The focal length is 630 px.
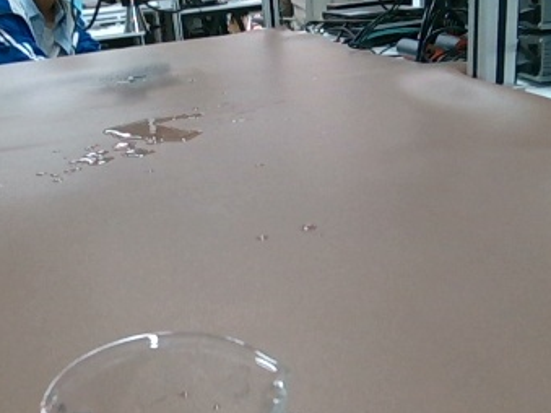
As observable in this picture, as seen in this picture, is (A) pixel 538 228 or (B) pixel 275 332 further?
(A) pixel 538 228

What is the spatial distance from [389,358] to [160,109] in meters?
0.635

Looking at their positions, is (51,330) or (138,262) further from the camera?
(138,262)

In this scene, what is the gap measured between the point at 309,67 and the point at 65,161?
0.548 meters

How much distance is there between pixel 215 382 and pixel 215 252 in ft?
0.738

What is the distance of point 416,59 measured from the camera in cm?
102.4

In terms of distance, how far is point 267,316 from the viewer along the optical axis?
0.308 meters

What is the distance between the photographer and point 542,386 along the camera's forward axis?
0.246 m

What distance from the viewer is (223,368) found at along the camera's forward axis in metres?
0.161

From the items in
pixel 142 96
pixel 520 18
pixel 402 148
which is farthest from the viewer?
pixel 142 96

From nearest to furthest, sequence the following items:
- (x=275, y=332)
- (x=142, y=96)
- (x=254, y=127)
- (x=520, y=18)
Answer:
(x=275, y=332)
(x=254, y=127)
(x=520, y=18)
(x=142, y=96)

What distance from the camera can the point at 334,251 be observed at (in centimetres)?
37.4

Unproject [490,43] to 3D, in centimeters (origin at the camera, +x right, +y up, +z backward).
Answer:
(23.6, 18.1, -72.0)

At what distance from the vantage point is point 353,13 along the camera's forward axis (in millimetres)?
1559

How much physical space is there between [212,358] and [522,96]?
62.4cm

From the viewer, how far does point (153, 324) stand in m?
0.308

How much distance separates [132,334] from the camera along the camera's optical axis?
0.986ft

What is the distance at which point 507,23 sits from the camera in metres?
0.712

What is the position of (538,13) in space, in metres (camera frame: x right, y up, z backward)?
(0.319, 0.235, -0.797)

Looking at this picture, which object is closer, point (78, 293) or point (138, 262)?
point (78, 293)

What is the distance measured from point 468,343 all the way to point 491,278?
2.51 inches

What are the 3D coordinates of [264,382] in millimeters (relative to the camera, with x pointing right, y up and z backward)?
(-3, -43, -153)

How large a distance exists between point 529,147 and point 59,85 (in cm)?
90.5
